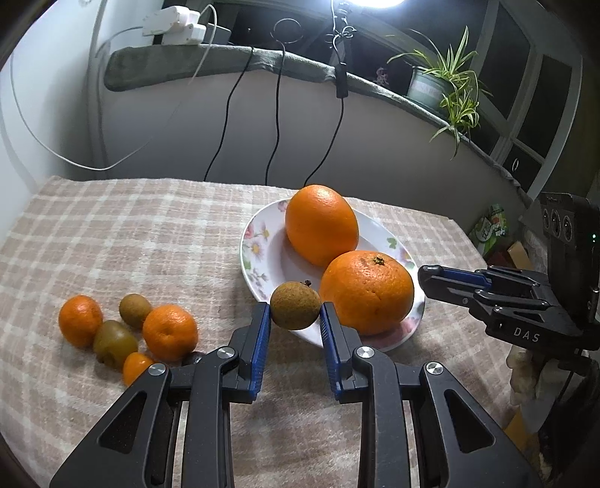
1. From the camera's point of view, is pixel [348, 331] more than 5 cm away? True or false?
true
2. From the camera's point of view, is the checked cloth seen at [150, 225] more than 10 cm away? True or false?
true
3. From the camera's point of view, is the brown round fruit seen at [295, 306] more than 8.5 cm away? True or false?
true
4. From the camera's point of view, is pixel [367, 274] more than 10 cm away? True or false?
true
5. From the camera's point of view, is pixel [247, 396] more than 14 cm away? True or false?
false
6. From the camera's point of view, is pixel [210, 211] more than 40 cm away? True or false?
false
